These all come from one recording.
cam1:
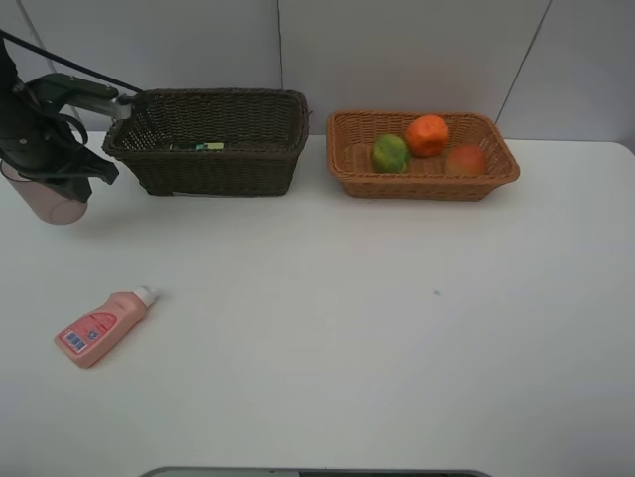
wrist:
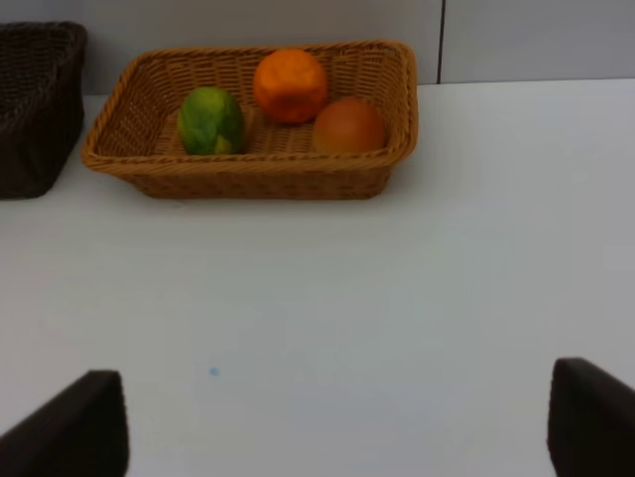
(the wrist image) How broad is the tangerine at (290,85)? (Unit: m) ~0.073 metres
